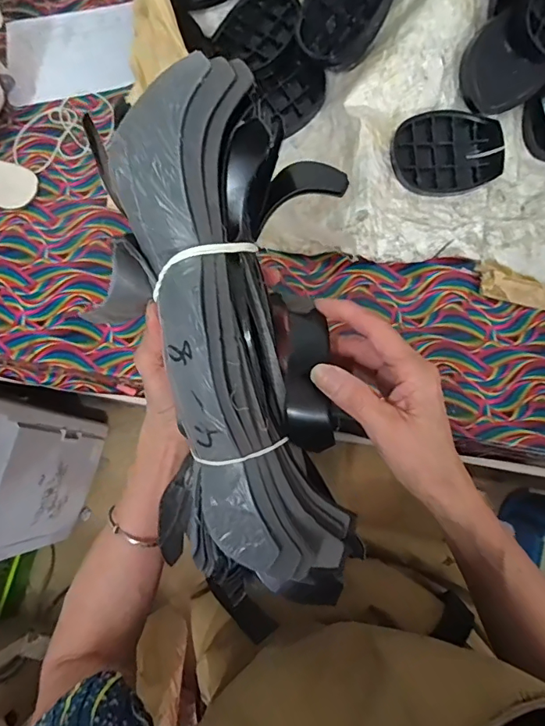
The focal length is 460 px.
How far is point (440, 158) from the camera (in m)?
0.488
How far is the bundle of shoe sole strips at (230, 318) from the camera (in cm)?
29.1
